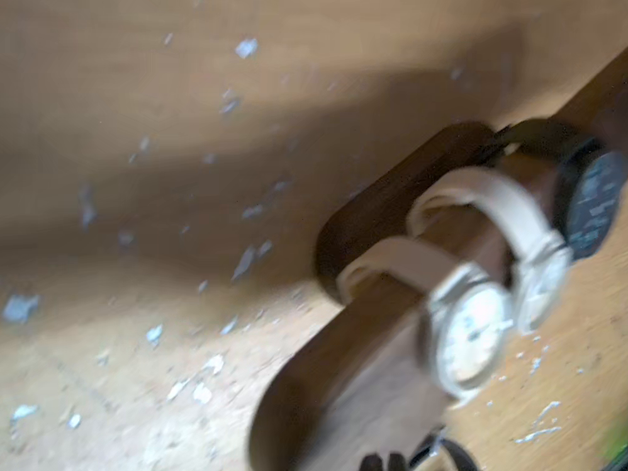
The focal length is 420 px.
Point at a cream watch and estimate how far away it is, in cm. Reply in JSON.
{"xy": [467, 301], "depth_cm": 12.1}
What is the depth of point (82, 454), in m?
0.150
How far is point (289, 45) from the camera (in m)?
0.182
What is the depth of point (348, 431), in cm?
11.1
